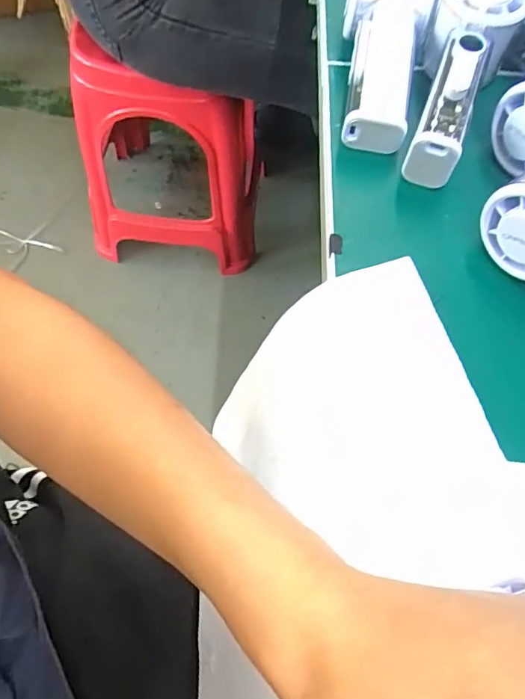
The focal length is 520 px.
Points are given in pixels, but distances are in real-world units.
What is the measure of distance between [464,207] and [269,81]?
53.1 centimetres

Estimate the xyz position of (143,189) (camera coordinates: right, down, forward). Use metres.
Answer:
(-0.294, -0.395, 1.271)

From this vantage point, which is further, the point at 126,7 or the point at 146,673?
the point at 126,7

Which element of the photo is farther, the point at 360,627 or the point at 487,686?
the point at 360,627

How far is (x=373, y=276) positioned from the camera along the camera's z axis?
296mm

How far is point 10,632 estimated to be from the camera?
0.997ft

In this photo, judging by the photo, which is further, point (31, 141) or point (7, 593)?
point (31, 141)

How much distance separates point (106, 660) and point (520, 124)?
1.378 ft

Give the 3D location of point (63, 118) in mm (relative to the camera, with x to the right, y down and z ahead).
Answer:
(-525, -612, 1366)

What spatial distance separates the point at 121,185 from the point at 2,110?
447 millimetres

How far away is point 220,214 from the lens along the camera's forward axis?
1.029 metres

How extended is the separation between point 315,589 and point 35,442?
0.132 meters

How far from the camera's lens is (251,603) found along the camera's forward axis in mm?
149

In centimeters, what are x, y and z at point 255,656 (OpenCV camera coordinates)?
(-0.2, 8.6, 14.7)

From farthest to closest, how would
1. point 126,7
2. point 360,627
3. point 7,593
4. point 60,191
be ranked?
point 60,191 → point 126,7 → point 7,593 → point 360,627

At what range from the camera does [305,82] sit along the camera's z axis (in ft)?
2.418

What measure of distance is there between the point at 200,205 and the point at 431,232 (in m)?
1.009

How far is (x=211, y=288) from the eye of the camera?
1134 millimetres

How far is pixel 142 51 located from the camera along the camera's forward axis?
0.728 metres

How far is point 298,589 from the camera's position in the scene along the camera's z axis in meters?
0.148

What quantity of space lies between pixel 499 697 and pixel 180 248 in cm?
115.2

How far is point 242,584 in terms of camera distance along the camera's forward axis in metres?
0.152

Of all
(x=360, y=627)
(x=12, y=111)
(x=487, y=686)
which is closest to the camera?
(x=487, y=686)
